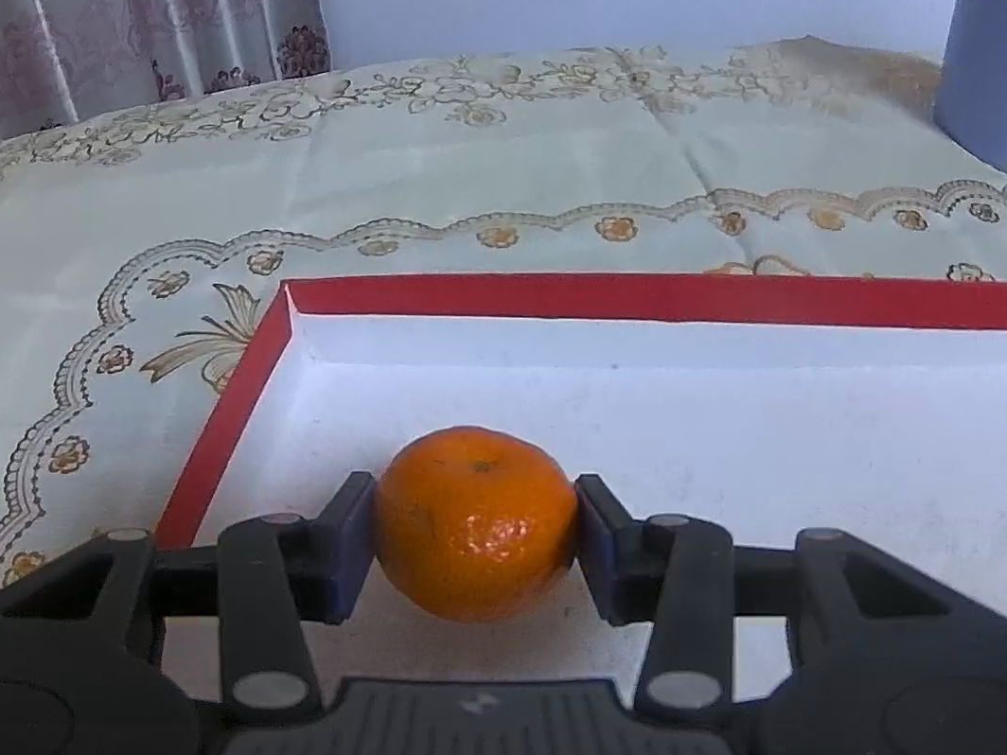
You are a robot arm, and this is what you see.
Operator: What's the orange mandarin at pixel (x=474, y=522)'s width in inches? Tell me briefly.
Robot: I'd say 1.5 in.
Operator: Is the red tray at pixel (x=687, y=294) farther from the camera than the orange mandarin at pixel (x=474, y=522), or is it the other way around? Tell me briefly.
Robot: The red tray, by depth.
